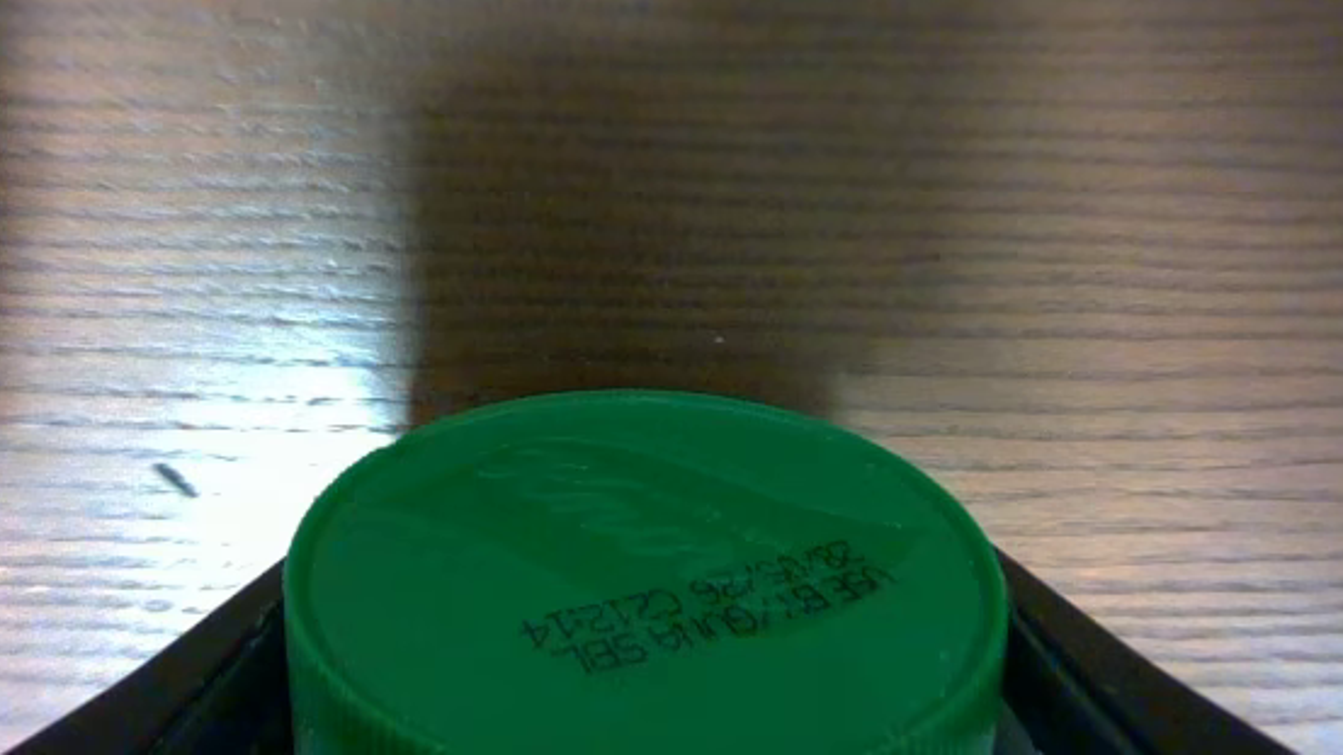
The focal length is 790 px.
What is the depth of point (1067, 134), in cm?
11.6
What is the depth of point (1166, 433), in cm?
12.7
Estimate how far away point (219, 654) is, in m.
0.066
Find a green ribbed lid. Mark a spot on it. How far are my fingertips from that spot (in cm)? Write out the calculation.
Where the fingertips would meet: at (620, 603), depth ≈ 9.5 cm
Green ribbed lid: at (620, 571), depth ≈ 6.9 cm
Forward = object depth - fingertip depth = 6.9 - 9.5 = -2.6 cm
Right of the fingertips ≈ 0.0 cm
Down from the fingertips ≈ -1.2 cm
Distance = sqrt(forward^2 + right^2 + down^2) = sqrt((-2.6)^2 + 0.0^2 + (-1.2)^2) = 2.9 cm
